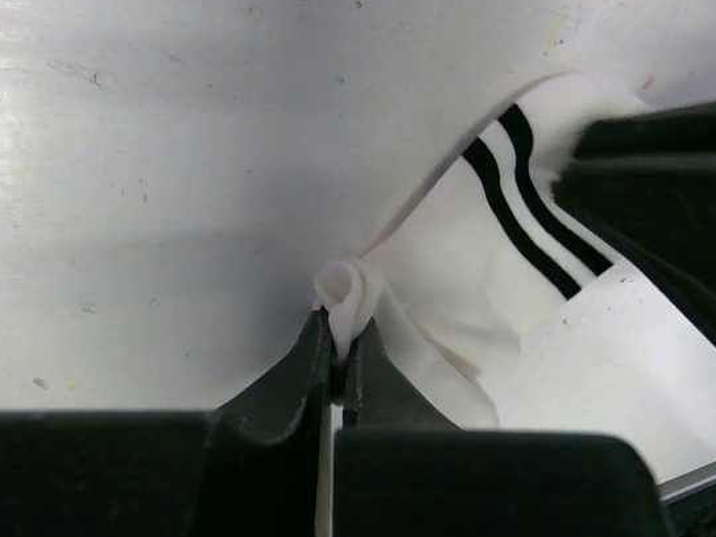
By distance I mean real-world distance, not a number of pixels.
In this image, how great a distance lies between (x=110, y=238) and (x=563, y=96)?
0.429ft

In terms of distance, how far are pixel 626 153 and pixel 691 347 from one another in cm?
17.1

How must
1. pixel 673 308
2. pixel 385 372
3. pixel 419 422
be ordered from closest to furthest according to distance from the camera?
pixel 419 422 < pixel 385 372 < pixel 673 308

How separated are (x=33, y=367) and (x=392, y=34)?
120 millimetres

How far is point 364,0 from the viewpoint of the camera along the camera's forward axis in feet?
0.39

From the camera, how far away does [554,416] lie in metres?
0.24

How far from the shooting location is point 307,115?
12.6 centimetres

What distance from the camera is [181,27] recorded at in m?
0.11

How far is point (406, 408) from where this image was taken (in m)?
0.08

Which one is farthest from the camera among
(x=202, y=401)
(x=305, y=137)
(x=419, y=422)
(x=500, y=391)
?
(x=500, y=391)

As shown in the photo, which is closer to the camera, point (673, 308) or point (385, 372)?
point (385, 372)

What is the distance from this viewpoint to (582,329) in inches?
8.53

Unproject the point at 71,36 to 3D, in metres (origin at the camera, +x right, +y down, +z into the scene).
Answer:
(-0.056, -0.045, 0.100)

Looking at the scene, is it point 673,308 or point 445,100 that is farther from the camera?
point 673,308

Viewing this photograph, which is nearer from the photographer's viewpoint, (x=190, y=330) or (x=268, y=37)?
(x=268, y=37)

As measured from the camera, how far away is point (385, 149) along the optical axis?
139mm

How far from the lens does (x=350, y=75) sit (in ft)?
0.41

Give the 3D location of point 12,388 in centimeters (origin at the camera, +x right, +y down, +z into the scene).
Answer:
(-8.6, 3.0, 12.9)

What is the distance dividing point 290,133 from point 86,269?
58 millimetres

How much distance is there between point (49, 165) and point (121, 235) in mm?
21

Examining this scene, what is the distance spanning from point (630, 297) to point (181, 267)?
186 millimetres

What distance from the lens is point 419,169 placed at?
14.6 centimetres

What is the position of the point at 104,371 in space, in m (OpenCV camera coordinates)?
(-0.067, 0.027, 0.137)
